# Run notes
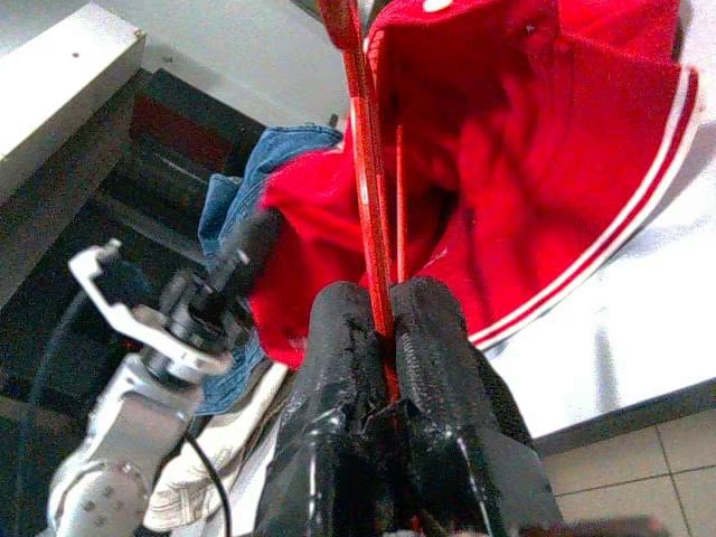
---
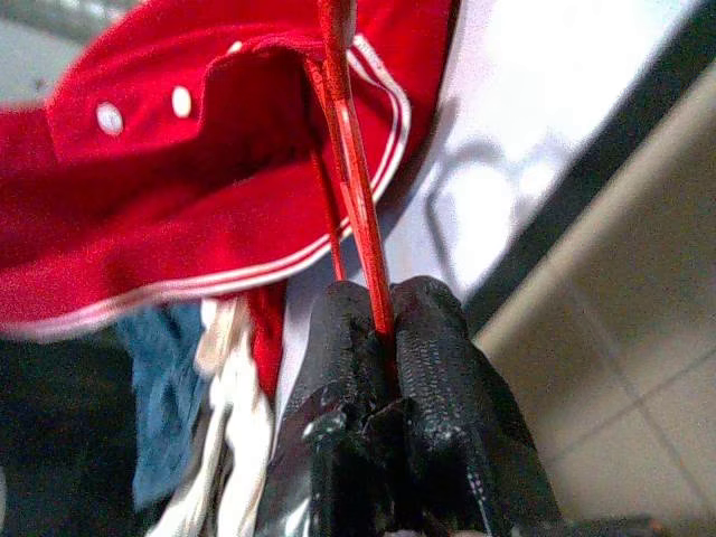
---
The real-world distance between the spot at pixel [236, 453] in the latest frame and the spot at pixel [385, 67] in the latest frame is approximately twenty-nine centimetres.
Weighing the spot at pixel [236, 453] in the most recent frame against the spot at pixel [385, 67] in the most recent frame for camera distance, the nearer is the spot at pixel [385, 67] in the most recent frame.
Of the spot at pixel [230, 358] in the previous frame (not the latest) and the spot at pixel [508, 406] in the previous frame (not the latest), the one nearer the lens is the spot at pixel [508, 406] in the previous frame (not the latest).
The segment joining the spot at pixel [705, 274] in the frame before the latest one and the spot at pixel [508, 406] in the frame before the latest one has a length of fourteen centimetres.
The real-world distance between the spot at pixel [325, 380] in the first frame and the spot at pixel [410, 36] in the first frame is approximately twenty centimetres.
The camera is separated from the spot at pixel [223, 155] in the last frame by twenty-two centimetres.
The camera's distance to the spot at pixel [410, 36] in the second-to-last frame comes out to twenty-two centimetres.
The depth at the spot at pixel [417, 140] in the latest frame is nineteen centimetres.
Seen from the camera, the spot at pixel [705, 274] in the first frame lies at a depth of fifteen centimetres.
